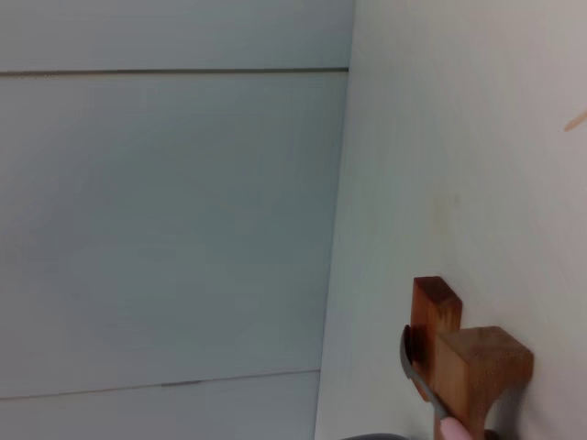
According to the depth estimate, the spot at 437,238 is 316 millimetres from the camera.
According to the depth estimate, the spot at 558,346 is 207 millimetres from the camera.
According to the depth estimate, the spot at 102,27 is 464 millimetres from the camera.
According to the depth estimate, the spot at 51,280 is 589 millimetres from the camera.
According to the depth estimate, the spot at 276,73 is 505 millimetres from the camera.
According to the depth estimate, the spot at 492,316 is 255 millimetres from the camera.
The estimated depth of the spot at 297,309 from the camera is 664 millimetres.
